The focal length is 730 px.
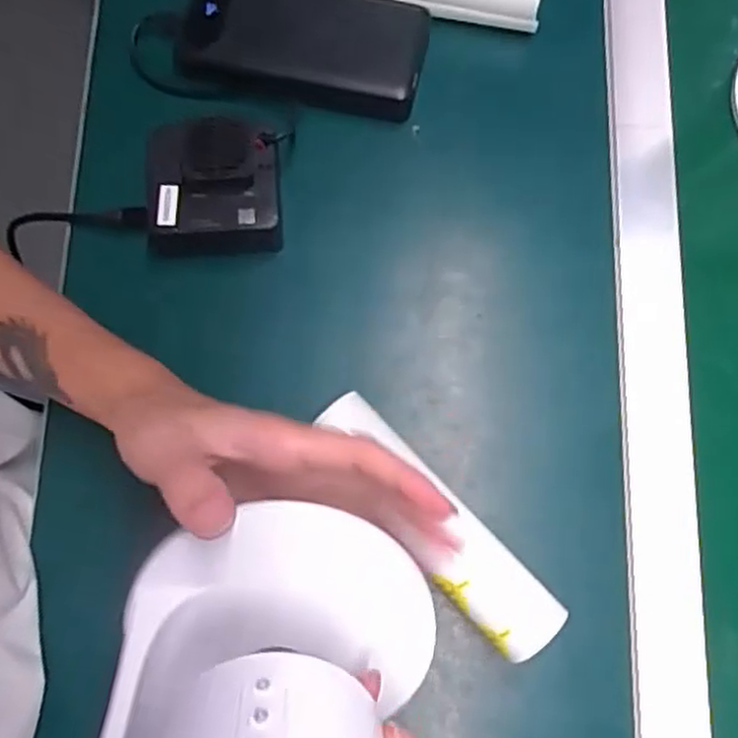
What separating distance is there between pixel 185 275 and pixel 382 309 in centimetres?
12.4

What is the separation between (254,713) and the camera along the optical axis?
211mm

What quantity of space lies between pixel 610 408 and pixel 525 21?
259mm

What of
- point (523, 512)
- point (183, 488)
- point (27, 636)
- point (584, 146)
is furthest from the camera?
point (584, 146)

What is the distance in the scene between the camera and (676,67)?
509 mm

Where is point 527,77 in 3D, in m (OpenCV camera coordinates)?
(0.106, -0.194, 0.491)

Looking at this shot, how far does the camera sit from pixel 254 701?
216 mm

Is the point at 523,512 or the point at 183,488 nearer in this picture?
the point at 183,488

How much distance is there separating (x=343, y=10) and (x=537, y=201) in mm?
180

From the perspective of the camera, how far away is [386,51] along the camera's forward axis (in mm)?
498

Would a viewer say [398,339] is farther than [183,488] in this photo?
Yes

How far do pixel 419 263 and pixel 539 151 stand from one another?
11.1cm

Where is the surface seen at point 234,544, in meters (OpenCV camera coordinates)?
(-0.052, 0.068, 0.281)

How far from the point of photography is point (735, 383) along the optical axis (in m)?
0.889

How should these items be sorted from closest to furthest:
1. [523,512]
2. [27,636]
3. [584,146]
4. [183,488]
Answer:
1. [183,488]
2. [27,636]
3. [523,512]
4. [584,146]

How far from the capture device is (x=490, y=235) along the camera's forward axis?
47.0 cm

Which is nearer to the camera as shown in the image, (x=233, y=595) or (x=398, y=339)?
(x=233, y=595)

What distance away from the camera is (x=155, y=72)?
48.1cm

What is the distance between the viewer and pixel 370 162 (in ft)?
1.570

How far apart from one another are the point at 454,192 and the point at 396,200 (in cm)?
3.8

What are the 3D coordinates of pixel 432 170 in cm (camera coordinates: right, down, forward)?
(4.2, -12.9, 48.2)

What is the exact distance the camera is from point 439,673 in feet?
1.335

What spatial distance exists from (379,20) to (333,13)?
31mm
